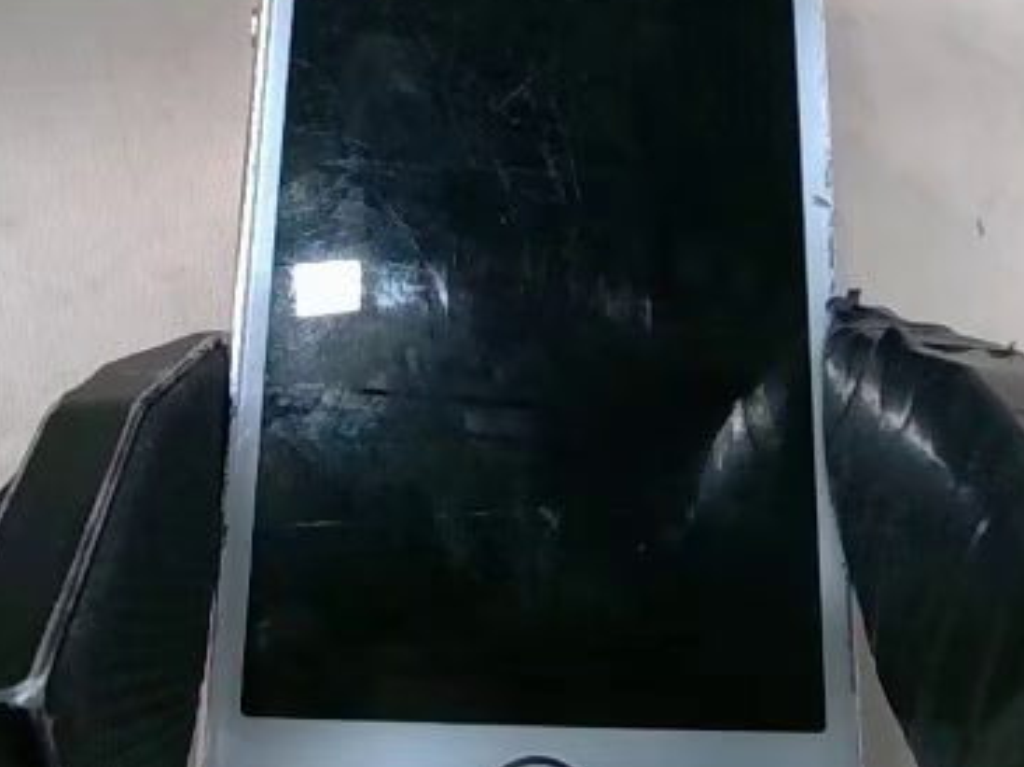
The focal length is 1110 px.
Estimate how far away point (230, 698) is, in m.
0.087
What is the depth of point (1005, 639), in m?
0.069
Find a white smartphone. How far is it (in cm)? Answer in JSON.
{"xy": [532, 676], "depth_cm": 8.8}
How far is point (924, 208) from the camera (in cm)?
13.2
